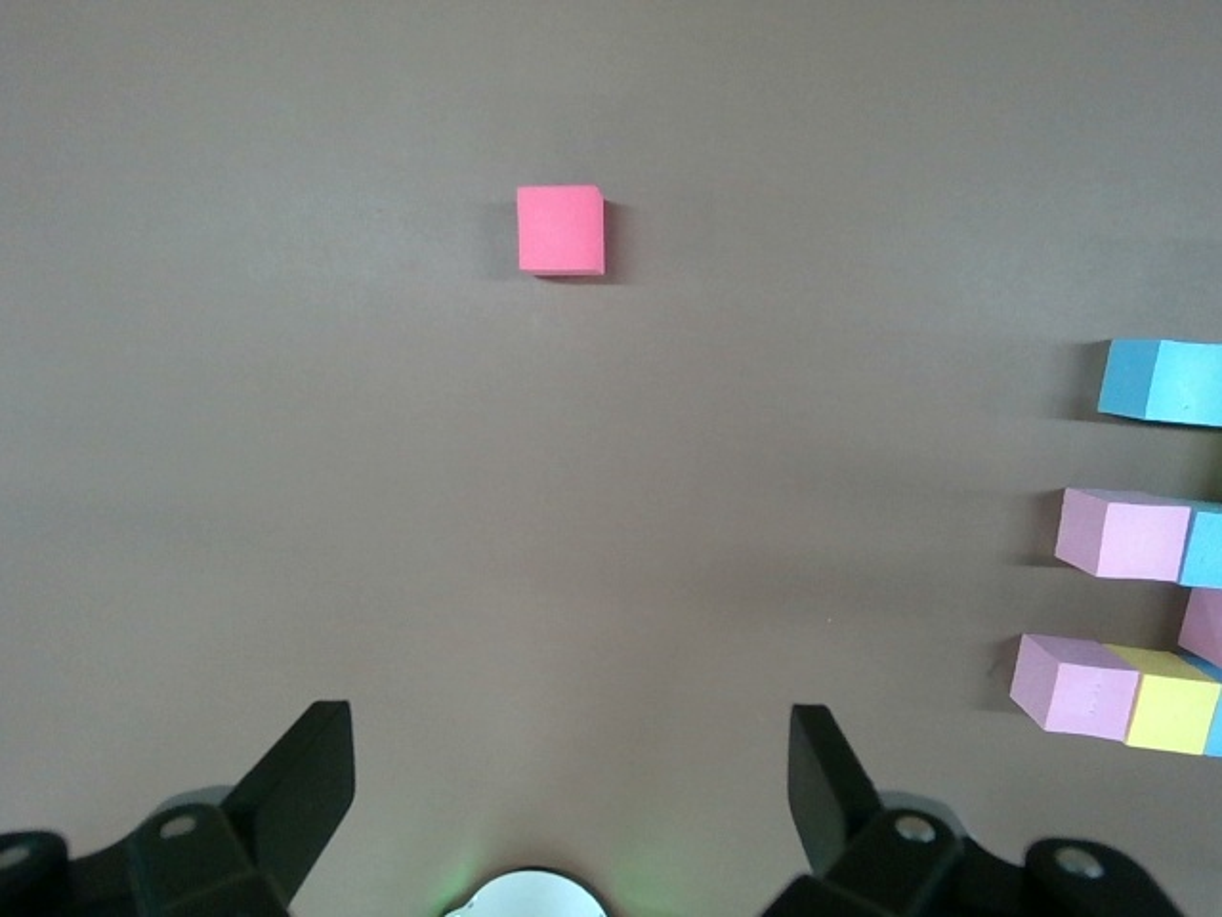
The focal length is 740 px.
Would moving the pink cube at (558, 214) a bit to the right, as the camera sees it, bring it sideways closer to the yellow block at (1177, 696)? yes
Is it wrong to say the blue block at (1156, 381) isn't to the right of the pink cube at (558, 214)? yes
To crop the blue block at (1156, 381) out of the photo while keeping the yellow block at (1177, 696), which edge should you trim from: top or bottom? top
